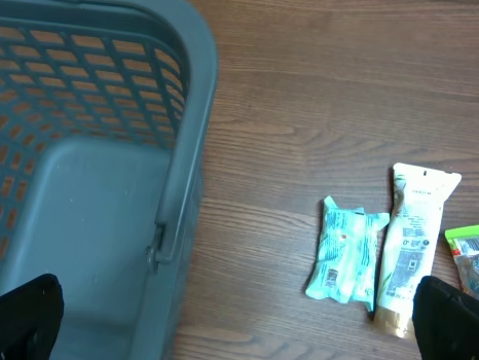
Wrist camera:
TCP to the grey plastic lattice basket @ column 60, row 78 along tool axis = 10.2 inches
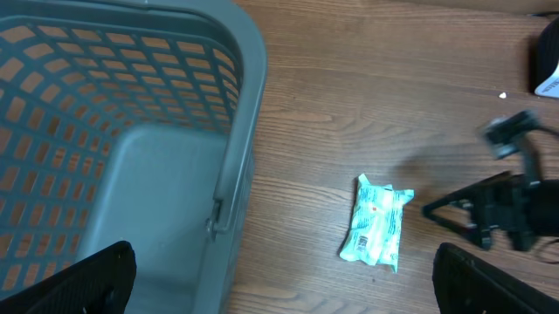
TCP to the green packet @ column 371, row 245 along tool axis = 9.3 inches
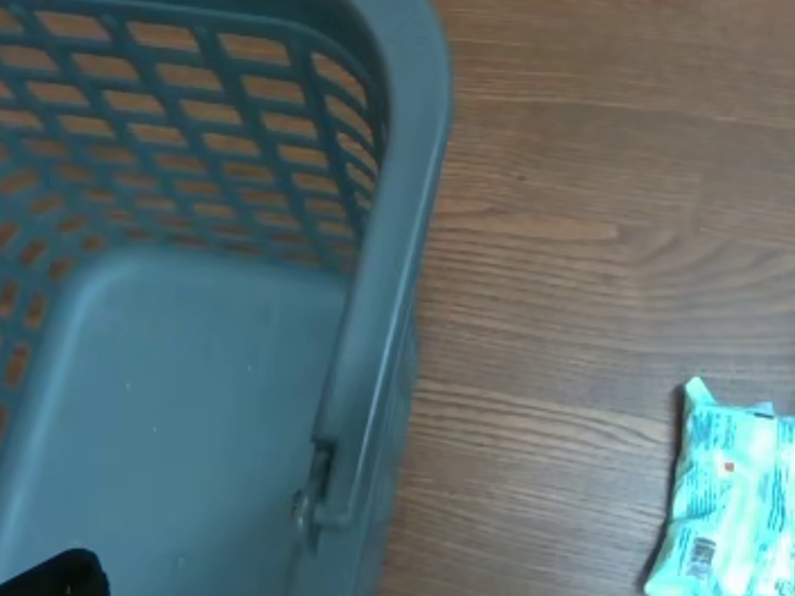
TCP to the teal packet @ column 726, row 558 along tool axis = 9.2 inches
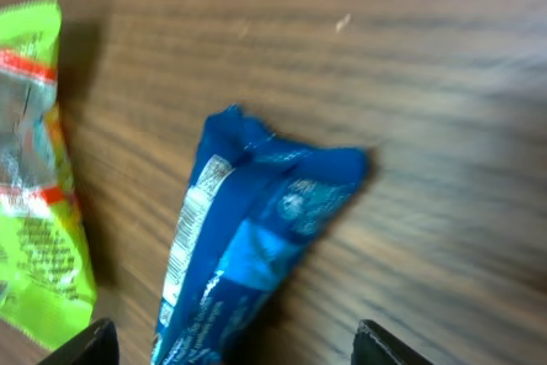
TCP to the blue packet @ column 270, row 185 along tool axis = 1.6 inches
